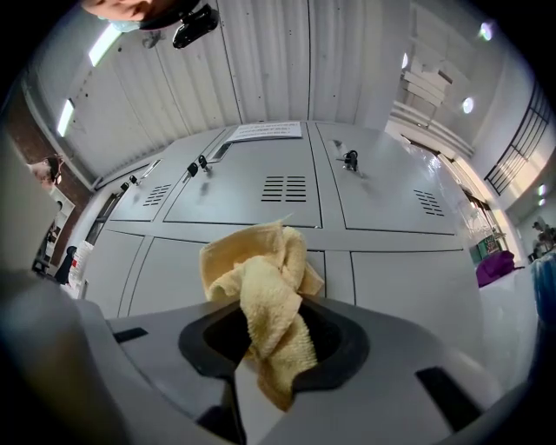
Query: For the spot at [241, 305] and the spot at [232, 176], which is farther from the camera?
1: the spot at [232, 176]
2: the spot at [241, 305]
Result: 1
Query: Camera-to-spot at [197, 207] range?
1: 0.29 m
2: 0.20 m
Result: 2
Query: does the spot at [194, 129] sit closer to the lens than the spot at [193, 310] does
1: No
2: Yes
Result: 1
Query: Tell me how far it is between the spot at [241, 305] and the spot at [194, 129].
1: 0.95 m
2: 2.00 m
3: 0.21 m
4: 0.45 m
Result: 2
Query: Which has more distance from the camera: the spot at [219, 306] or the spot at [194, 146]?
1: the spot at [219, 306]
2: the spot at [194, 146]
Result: 2
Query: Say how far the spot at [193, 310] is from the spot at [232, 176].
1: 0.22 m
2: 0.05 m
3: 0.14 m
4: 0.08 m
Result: 1
